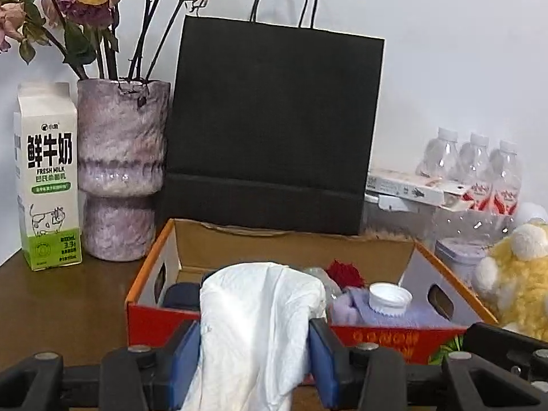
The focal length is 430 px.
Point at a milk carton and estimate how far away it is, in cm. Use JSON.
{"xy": [44, 117], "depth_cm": 45.3}
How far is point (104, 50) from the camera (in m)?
0.47
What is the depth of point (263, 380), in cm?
13.1
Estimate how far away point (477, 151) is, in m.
0.62
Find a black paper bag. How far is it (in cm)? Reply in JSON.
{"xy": [270, 122], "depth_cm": 51.3}
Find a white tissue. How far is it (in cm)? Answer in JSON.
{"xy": [257, 308], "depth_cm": 15.0}
